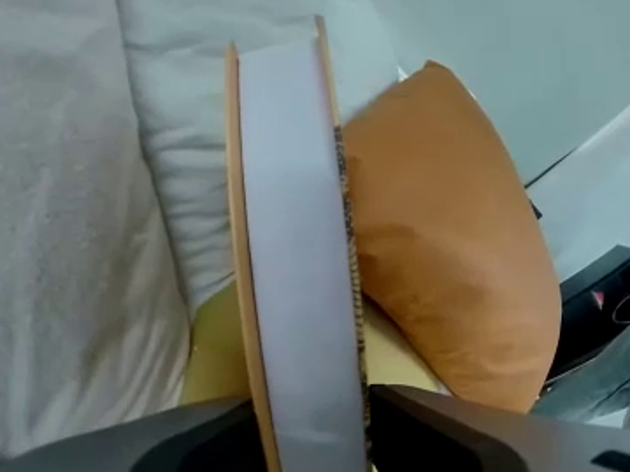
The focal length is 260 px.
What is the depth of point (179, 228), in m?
0.182
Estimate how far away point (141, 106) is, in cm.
11.6
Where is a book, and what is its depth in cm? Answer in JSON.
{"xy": [300, 328], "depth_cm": 7.7}
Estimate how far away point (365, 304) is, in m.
0.290
